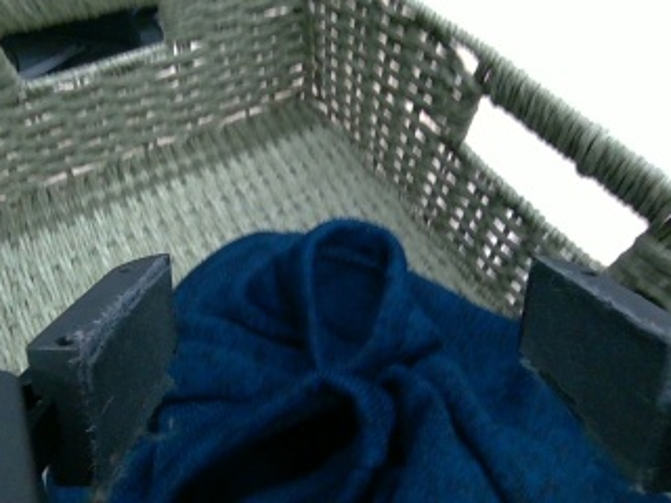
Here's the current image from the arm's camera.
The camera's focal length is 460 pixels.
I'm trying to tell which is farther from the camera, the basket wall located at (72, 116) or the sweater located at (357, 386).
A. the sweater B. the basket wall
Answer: B
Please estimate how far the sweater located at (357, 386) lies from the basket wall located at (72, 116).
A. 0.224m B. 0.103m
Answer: A
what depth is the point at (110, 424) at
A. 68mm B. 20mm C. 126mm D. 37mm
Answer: A
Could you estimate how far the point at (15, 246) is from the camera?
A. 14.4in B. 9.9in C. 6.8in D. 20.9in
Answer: B
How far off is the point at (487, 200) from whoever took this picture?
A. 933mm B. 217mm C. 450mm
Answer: B
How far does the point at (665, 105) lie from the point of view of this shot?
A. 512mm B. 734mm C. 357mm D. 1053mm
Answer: C
